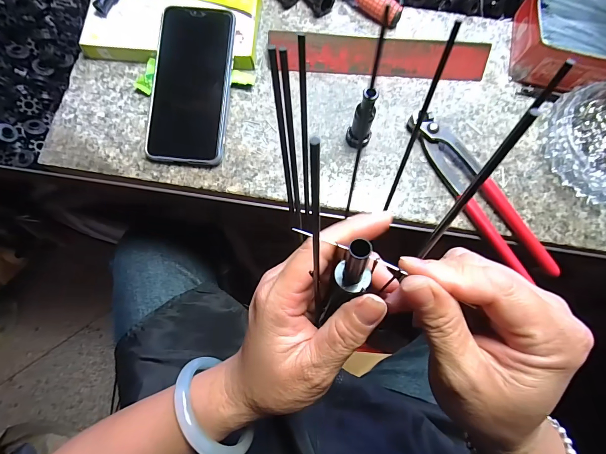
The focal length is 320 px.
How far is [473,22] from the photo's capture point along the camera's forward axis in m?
0.373

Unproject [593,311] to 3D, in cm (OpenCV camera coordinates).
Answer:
(103.2, 30.1, 114.0)

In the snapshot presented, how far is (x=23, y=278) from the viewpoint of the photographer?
0.999 meters

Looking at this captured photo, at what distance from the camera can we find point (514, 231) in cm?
30.6

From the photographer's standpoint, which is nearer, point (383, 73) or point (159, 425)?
point (159, 425)

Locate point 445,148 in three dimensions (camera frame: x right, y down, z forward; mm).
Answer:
(146, -80, 327)

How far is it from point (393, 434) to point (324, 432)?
0.074 metres

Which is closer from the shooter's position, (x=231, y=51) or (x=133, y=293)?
(x=231, y=51)

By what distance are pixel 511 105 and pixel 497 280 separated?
0.963 ft

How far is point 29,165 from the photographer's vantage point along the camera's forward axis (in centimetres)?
31.9

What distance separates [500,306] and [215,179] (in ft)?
0.854

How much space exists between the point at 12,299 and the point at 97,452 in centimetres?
109.6

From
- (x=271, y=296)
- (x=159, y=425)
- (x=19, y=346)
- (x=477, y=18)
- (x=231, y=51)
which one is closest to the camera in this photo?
(x=271, y=296)

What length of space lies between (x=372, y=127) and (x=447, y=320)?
0.239 meters

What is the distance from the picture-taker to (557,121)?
1.022 feet

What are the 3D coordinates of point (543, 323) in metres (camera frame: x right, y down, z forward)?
(0.101, 0.041, 0.135)

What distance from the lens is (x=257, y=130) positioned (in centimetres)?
33.1

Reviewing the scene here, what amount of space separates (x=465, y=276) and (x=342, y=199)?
18.2 centimetres

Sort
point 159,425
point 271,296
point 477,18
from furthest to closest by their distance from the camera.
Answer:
point 477,18 > point 159,425 > point 271,296

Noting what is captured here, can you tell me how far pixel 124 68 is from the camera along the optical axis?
34.7 centimetres

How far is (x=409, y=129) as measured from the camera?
334 millimetres

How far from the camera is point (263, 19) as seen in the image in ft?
1.210
